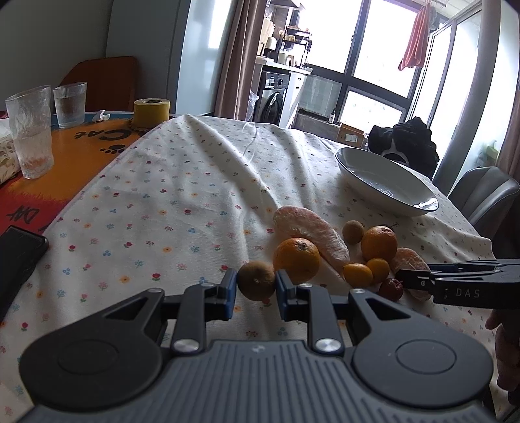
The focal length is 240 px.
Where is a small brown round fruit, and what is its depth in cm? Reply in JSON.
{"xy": [256, 281], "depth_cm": 13.2}
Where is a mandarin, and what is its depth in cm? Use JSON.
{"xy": [295, 258], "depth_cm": 18.3}
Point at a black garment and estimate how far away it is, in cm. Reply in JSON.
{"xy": [406, 143], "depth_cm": 109.4}
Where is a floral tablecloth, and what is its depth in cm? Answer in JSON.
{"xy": [182, 195], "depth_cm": 26.3}
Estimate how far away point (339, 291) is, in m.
0.20
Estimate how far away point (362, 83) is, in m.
2.29
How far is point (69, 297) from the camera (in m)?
0.13
